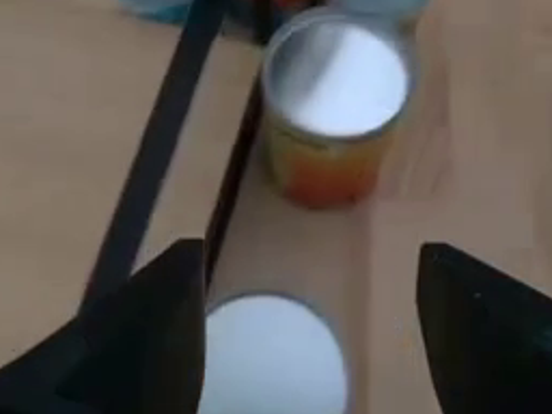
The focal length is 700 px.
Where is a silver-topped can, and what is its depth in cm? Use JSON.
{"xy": [339, 65], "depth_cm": 32.0}
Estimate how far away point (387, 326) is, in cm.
36.6
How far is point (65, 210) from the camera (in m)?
0.347
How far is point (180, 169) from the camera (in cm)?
35.6
